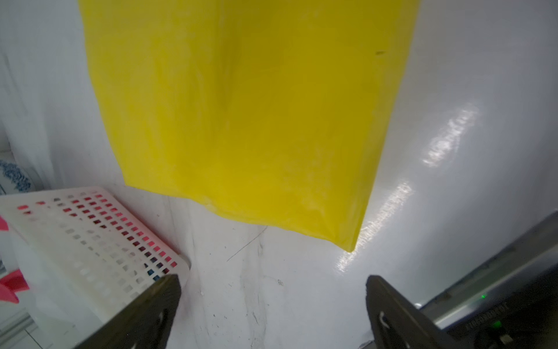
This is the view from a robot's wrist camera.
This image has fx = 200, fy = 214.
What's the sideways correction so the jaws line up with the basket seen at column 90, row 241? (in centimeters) 21.1 cm left
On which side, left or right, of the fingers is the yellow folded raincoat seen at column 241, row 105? left
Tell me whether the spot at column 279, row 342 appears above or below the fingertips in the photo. below
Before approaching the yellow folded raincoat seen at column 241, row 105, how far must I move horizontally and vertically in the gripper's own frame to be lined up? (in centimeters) 2.6 cm left; 6.4 cm up
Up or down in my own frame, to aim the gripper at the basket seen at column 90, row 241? down
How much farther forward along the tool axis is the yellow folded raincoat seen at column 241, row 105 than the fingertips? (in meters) 0.100 m
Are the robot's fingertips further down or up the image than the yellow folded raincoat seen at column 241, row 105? down
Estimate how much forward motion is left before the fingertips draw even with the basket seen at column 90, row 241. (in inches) 4.1 in
